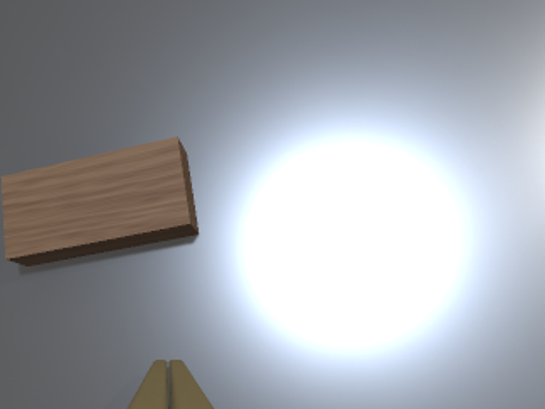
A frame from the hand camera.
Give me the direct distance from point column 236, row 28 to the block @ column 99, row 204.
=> 9.1 centimeters.
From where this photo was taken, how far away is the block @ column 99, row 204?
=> 17.6 centimeters.
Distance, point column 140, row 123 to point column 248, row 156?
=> 4.6 centimeters.
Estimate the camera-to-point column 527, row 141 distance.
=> 19.3 centimeters.
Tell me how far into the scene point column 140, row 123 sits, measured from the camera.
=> 20.2 centimeters.
